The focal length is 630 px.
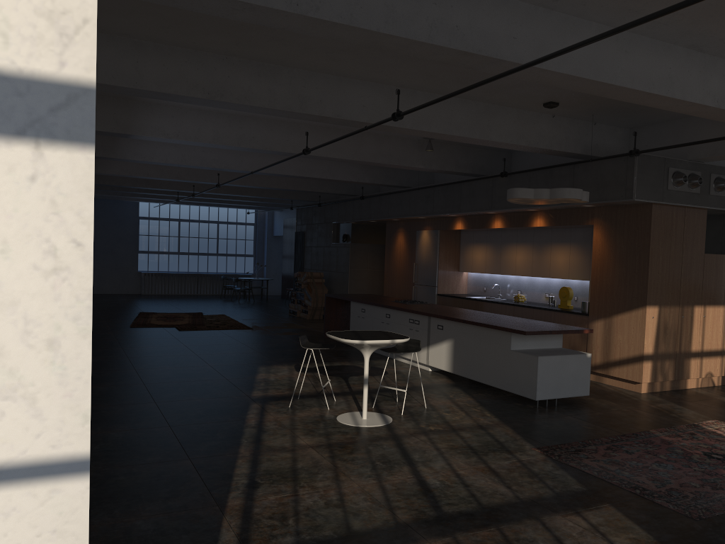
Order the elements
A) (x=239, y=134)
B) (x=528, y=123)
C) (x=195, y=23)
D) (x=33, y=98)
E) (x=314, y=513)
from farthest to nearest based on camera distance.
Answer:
(x=239, y=134) > (x=528, y=123) > (x=195, y=23) > (x=314, y=513) > (x=33, y=98)

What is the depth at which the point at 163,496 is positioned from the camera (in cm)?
463

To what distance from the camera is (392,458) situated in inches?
224

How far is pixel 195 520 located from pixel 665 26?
559 cm

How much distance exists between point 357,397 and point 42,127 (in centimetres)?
717

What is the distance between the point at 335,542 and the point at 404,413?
134 inches

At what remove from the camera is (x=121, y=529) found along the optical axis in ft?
13.3

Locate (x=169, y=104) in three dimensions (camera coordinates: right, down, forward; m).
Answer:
(-3.28, -2.70, 9.36)

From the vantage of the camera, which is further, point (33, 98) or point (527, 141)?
point (527, 141)

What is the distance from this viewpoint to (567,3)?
5.19 m

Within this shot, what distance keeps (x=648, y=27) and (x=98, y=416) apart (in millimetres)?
6675

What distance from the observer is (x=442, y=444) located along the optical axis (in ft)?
20.2

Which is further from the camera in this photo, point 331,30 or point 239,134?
point 239,134

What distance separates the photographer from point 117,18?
591 cm

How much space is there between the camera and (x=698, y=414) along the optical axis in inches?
308

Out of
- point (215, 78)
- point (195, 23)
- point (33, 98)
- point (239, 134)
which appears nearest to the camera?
point (33, 98)

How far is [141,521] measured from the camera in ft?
13.7

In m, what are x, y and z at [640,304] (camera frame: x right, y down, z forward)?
(3.59, 0.27, 8.96)

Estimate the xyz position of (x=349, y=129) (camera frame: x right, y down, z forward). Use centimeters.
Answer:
(-69, -268, 1078)

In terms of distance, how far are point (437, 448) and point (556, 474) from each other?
1.16 m

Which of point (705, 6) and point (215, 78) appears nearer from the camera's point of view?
point (705, 6)

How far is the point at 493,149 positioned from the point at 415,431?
718cm

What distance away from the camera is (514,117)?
8.79 metres
